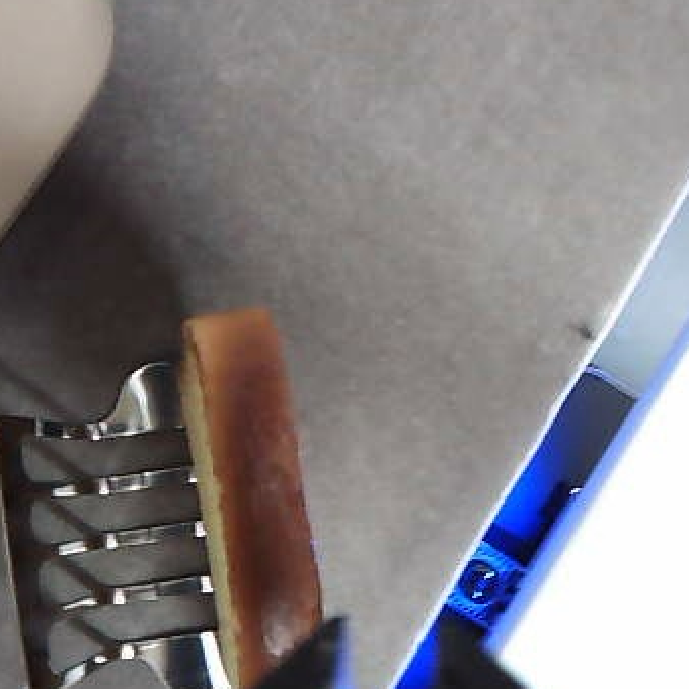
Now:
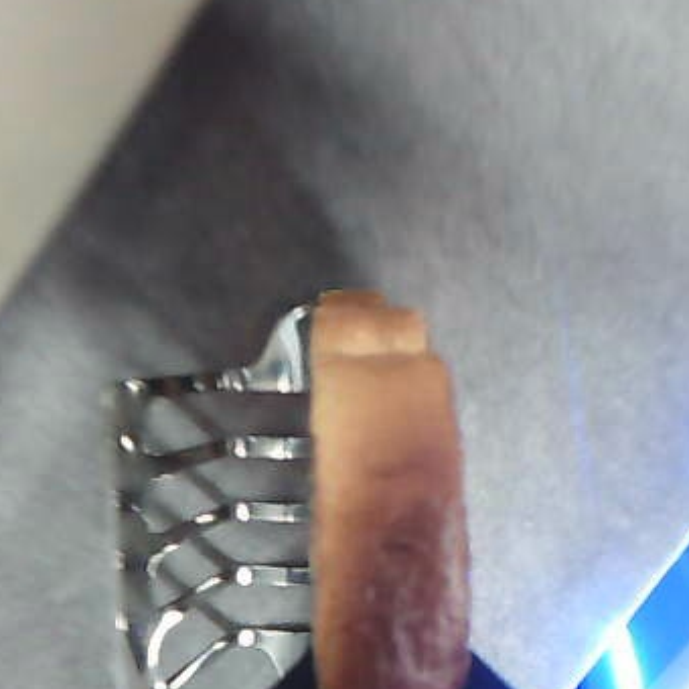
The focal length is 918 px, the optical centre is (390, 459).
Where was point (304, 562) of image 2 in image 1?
[172, 576]
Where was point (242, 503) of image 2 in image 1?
[110, 534]
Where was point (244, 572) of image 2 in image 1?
[118, 594]
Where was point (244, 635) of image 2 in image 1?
[125, 649]
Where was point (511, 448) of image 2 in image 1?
[339, 464]
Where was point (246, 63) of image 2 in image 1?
[108, 178]
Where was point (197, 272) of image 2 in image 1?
[73, 338]
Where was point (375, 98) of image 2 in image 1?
[213, 202]
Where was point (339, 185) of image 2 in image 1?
[187, 267]
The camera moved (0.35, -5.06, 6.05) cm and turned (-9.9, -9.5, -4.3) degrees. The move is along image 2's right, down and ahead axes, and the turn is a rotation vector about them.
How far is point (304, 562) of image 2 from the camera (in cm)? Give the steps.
Match in image 1: (172, 576)
Lens distortion: small
Corrected for the turn = (172, 576) rotated by (9.9, 9.5, 4.3) degrees = (327, 405)
Parallax in y = 405 − 562 = -157 px
Pixels from centre = 405 − 459 = -54 px
Depth = (focal length × move down − pixels from centre × move ahead) ÷ parallax = (918 × (-5.06) − (-54) × 6.05) ÷ (-157) = (-4645.08 − (-326.7)) ÷ (-157) = -4318.38 ÷ (-157) = 27.5 cm
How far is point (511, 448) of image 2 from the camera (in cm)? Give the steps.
Match in image 1: (339, 464)
Lens distortion: small
Corrected for the turn = (339, 464) rotated by (9.9, 9.5, 4.3) degrees = (498, 305)
Parallax in y = 305 − 448 = -143 px
Pixels from centre = 305 − 459 = -154 px
Depth = (focal length × move down − pixels from centre × move ahead) ÷ parallax = (918 × (-5.06) − (-154) × 6.05) ÷ (-143) = (-4645.08 − (-931.7)) ÷ (-143) = -3713.38 ÷ (-143) = 26.0 cm
